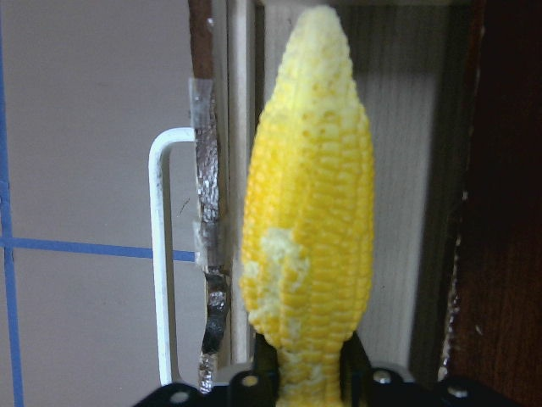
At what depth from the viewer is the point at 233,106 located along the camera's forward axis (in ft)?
0.66

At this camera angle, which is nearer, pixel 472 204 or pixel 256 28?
pixel 472 204

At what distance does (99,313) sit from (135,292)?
4.5 centimetres

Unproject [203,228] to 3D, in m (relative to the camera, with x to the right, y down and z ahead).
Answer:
(-0.034, 0.011, 0.189)

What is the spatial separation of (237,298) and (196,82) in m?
0.11

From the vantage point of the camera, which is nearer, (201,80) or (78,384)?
(201,80)

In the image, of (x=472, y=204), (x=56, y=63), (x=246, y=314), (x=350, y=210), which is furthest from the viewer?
(x=56, y=63)

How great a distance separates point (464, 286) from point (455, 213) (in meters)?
0.03

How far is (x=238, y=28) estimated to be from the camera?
196mm

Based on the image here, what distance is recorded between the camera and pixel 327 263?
0.416 feet

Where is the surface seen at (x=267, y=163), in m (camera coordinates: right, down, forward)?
(-0.002, -0.014, 0.129)

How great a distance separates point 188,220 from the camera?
0.37 metres

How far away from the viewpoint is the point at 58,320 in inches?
15.68

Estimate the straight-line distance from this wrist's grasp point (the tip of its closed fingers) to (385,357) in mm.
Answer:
132

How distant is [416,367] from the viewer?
0.26 m

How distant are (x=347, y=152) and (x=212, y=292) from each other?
112 mm

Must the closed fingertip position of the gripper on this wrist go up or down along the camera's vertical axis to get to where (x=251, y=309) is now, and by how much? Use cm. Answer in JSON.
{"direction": "up", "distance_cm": 2.1}

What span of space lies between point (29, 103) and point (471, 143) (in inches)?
14.55

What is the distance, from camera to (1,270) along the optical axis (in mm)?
390

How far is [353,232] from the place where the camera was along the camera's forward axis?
0.13m

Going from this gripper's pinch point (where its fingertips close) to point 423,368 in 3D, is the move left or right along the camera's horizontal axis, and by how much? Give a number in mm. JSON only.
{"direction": "right", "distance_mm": 59}

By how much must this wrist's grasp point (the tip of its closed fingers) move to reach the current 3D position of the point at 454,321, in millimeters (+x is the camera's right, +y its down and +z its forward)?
(62, -9, 2)

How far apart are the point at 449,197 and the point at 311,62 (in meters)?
0.09

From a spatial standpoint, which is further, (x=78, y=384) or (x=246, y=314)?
(x=78, y=384)

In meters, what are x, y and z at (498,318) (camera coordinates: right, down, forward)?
(0.092, 0.047, 0.161)

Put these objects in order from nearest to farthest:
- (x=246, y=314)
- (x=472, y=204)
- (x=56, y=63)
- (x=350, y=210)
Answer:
1. (x=350, y=210)
2. (x=472, y=204)
3. (x=246, y=314)
4. (x=56, y=63)

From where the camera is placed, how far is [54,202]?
0.37 meters
